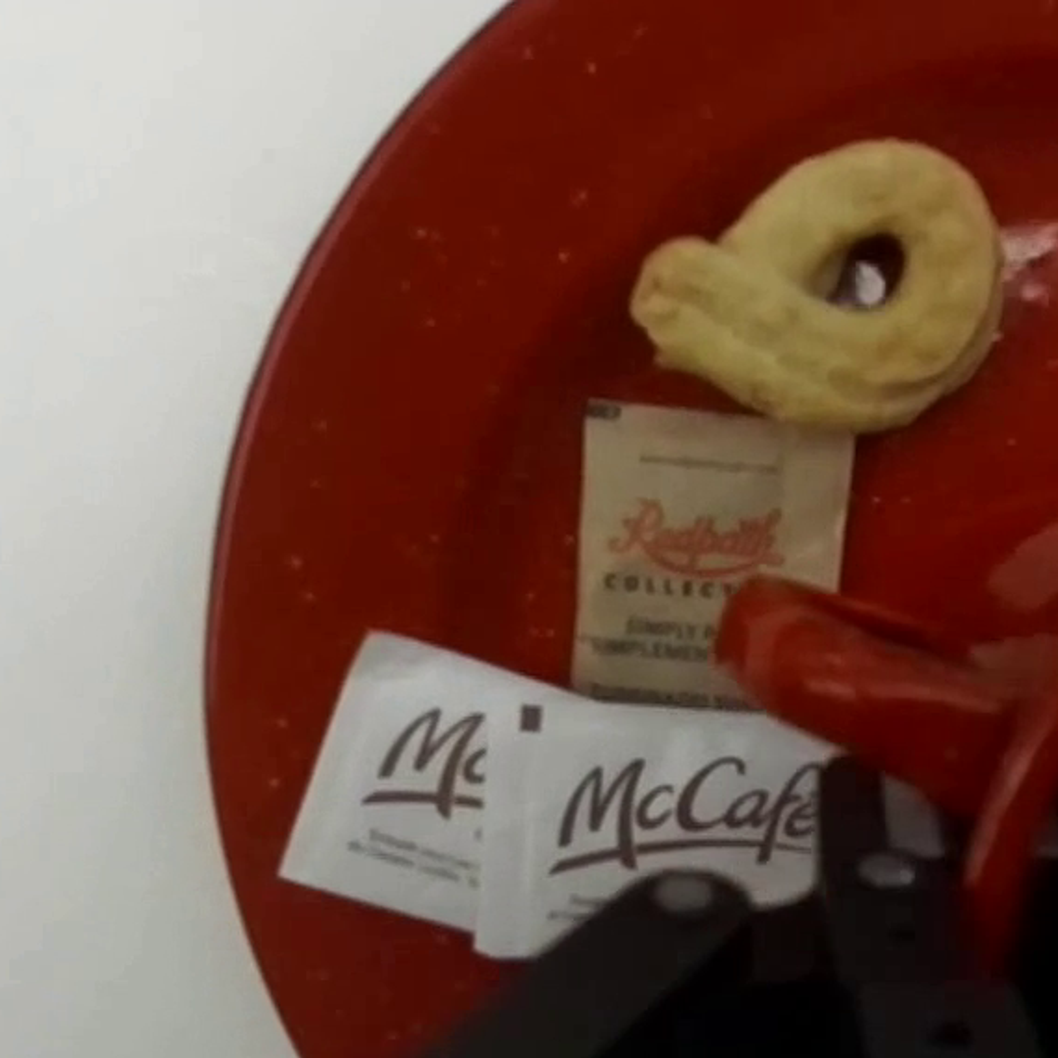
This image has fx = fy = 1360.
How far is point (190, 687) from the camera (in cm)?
23.1
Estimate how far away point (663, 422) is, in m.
0.217
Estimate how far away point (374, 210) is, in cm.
20.1
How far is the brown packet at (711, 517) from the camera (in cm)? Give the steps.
True span ≈ 4.8 cm
Edge pixels: (695, 706), (721, 412)
Apparent span = √((721 − 695)² + (706 − 412)²) = 295 px
Depth = focal length × true span / apparent span = 1360 × 4.8 / 295 = 22.1 cm
